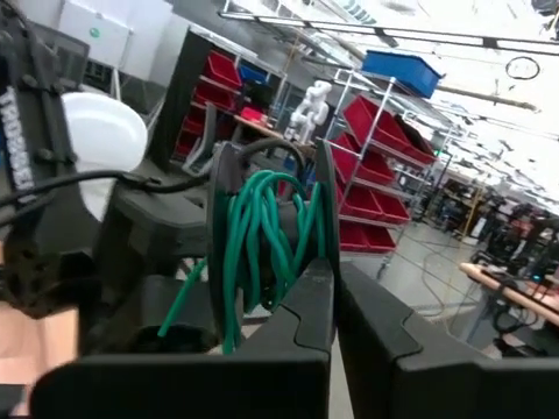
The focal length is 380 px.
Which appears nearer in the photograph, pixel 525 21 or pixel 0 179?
pixel 0 179

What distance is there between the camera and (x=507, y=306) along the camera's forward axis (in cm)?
215.3

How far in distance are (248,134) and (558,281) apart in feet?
9.954

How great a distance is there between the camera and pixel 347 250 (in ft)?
10.905

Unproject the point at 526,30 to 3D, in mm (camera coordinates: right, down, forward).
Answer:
(2338, -1691, 3417)

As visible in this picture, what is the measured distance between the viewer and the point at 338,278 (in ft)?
0.304

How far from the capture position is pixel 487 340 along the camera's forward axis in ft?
8.353

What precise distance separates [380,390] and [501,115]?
5584mm

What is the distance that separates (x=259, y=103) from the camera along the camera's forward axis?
14.782ft

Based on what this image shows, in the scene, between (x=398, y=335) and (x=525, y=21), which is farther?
(x=525, y=21)

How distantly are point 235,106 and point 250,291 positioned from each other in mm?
4364

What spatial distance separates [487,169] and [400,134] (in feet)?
7.960

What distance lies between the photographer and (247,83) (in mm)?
4567

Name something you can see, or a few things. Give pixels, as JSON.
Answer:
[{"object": "teal-green cord", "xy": [262, 251]}]

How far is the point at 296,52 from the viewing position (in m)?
5.391

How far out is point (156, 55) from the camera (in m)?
4.493

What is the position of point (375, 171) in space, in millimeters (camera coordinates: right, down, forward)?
(809, -318, 3133)

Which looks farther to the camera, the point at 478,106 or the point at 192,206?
the point at 478,106
